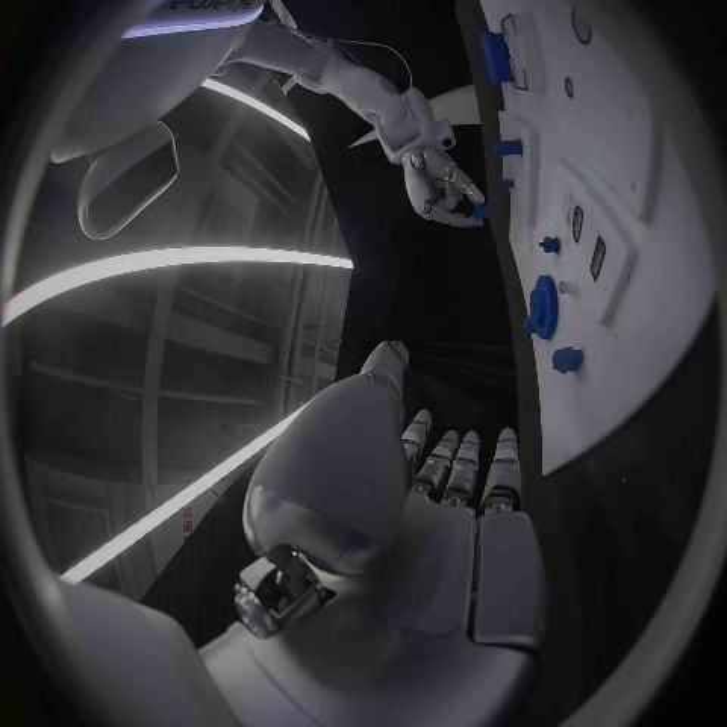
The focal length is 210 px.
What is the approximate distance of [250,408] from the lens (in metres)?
2.241

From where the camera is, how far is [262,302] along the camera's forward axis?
2213mm

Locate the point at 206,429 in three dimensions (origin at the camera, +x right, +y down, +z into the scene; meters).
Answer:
(-1.753, 0.564, 1.845)

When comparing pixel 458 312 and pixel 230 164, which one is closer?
pixel 458 312

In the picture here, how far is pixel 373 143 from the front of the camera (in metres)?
0.982

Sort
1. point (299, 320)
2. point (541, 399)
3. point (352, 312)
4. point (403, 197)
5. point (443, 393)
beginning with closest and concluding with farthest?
1. point (541, 399)
2. point (443, 393)
3. point (403, 197)
4. point (352, 312)
5. point (299, 320)

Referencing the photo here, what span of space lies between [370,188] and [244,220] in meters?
1.652

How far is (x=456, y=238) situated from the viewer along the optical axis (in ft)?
3.859

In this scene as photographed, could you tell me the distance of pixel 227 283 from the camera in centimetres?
186.5

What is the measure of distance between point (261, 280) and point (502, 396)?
2448mm

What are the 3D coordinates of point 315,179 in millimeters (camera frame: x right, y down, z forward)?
(-753, -2197, 2563)

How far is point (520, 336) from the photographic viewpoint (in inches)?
12.16

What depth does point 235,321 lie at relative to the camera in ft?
6.477

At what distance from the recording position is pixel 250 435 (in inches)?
85.80

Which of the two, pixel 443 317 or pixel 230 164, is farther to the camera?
pixel 230 164

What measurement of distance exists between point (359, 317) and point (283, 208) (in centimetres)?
193.2

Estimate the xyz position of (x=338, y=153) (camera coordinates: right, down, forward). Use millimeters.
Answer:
(-188, -1125, 1106)

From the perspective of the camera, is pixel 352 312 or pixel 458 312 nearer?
pixel 458 312

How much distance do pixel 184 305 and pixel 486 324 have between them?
2461 millimetres

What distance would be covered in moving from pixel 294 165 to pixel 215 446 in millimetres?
3105

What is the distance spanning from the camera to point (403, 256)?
1.426 metres

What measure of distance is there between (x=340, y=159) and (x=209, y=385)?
203.9 centimetres

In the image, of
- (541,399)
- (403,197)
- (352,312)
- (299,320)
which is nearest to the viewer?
(541,399)
